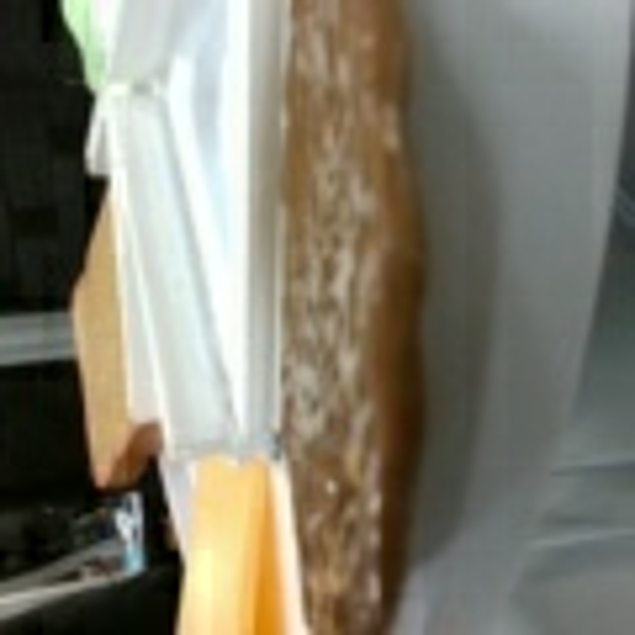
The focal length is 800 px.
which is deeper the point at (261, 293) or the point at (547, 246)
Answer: the point at (261, 293)
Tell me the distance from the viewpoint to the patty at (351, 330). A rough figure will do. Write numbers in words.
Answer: fifty-eight millimetres
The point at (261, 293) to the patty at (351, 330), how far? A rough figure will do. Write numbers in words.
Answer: sixty-five millimetres
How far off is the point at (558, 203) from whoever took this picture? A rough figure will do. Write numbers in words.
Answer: sixty-three millimetres
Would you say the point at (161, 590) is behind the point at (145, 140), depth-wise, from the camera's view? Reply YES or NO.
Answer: YES
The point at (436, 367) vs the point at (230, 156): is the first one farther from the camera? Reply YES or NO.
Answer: NO
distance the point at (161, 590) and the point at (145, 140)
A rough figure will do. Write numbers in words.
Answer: one thousand two hundred twenty-six millimetres
